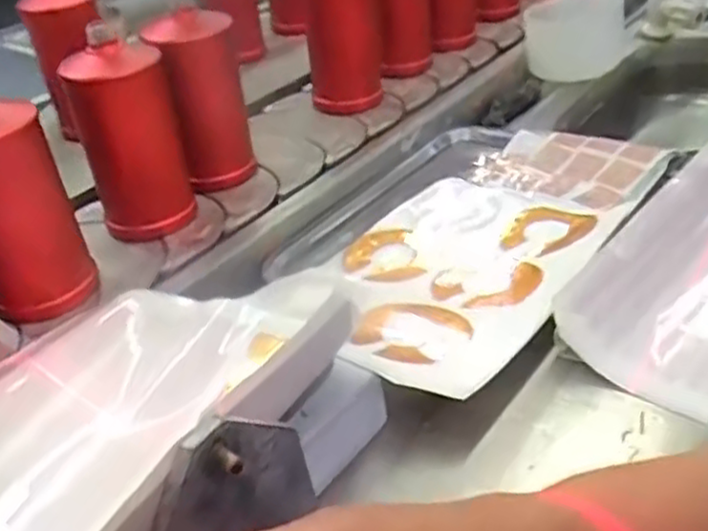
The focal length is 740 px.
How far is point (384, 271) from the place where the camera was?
63.9cm

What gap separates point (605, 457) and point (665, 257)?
0.700 ft

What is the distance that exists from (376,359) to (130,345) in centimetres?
17.3

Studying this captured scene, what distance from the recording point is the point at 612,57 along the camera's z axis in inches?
41.38

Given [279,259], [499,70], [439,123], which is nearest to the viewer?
[279,259]

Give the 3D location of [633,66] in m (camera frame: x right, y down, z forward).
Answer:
(0.412, -0.293, 1.088)

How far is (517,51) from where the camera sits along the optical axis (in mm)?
984

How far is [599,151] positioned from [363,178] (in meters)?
0.243

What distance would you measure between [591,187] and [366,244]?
230 mm

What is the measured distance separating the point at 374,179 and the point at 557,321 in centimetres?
31.0

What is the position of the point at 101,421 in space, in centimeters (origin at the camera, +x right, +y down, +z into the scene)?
(-16.1, 10.0, 47.7)

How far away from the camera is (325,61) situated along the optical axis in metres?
0.910

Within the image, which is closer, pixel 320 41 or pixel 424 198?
pixel 424 198

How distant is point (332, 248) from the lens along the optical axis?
0.698 metres

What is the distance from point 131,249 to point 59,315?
10.2 cm

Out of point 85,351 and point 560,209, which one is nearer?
point 85,351

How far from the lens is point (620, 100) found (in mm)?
1079

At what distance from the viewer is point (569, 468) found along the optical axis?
1.503ft

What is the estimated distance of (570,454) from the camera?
1.515ft

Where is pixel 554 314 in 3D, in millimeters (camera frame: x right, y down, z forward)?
(144, 35, 531)

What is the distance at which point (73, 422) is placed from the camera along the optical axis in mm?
478

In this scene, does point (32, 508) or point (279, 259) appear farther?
point (279, 259)

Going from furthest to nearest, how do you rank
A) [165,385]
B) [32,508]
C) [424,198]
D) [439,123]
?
1. [439,123]
2. [424,198]
3. [165,385]
4. [32,508]
